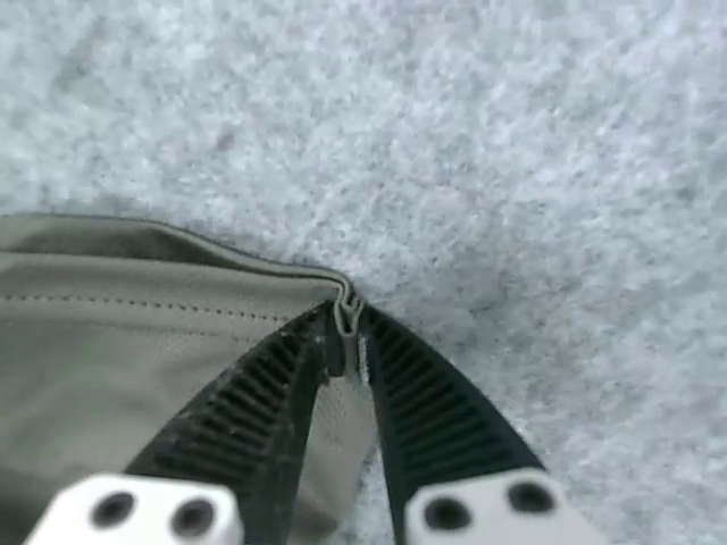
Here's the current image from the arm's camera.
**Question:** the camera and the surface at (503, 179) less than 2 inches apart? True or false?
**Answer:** False.

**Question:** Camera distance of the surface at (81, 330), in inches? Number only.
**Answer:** 5.0

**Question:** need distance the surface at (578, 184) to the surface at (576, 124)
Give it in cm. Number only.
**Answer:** 1.2

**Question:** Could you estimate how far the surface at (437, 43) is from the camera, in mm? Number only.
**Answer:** 89

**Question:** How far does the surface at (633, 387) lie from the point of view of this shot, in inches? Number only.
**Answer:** 4.9

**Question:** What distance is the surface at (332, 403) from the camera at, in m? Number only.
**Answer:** 0.133

